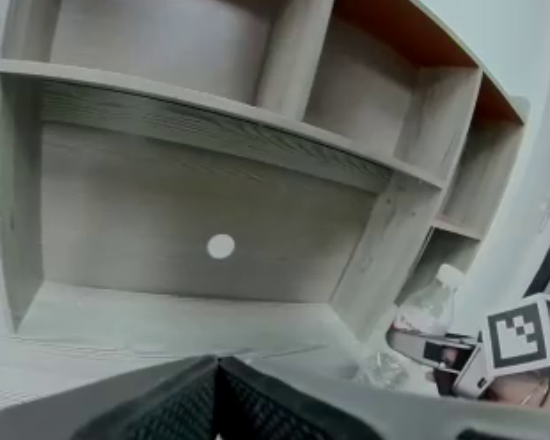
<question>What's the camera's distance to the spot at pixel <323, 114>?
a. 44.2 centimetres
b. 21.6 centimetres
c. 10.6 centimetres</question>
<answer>a</answer>
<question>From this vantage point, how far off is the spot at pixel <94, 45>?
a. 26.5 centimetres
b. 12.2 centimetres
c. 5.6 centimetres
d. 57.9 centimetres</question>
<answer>a</answer>
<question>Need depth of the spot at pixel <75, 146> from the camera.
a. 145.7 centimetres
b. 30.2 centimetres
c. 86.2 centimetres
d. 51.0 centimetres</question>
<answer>b</answer>
